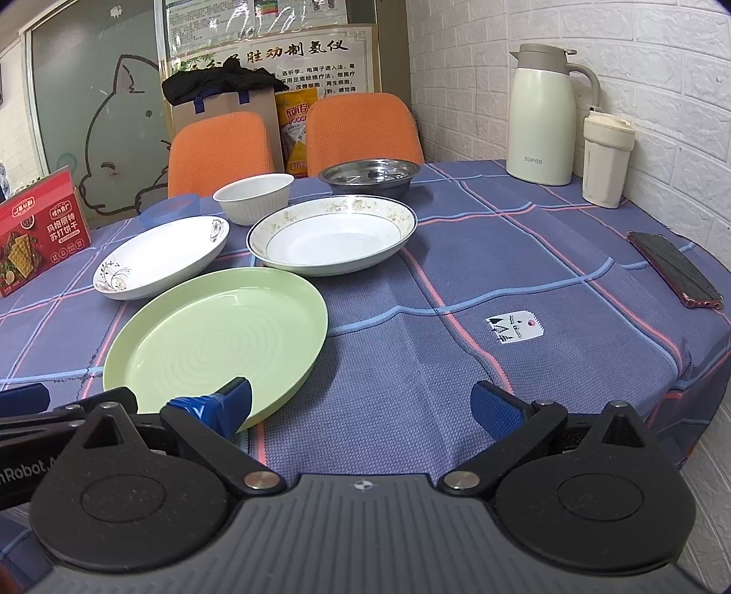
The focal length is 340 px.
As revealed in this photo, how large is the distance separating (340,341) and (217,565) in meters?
0.21

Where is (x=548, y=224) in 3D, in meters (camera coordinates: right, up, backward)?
(0.228, 0.091, -0.374)

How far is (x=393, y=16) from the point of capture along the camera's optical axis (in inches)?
43.31

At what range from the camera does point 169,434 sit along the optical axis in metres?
0.07

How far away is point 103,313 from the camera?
0.29m

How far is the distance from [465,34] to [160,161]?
1387 mm

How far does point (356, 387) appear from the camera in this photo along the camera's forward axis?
204mm

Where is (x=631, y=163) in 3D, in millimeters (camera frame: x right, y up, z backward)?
(446, 225, -406)

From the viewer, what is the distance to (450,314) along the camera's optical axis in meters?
0.26

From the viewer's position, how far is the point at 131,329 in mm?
241

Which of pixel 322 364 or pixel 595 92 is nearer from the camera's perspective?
pixel 322 364

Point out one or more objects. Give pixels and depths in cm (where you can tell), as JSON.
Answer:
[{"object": "white bowl", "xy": [254, 197]}, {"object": "white floral plate", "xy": [162, 256], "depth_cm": 37.8}, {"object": "steel bowl", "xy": [369, 174]}, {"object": "cream thermos", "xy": [544, 114], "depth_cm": 45.7}, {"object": "gold-rimmed plate", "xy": [334, 236], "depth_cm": 37.7}, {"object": "lidded cup", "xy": [606, 160], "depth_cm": 38.8}]

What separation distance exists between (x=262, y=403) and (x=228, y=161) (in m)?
0.93

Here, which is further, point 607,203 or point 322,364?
point 607,203

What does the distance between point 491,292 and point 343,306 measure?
0.12 metres

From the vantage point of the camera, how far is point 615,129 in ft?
1.15

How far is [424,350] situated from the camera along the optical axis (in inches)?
8.62

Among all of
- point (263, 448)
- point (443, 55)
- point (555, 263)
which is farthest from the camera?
point (443, 55)
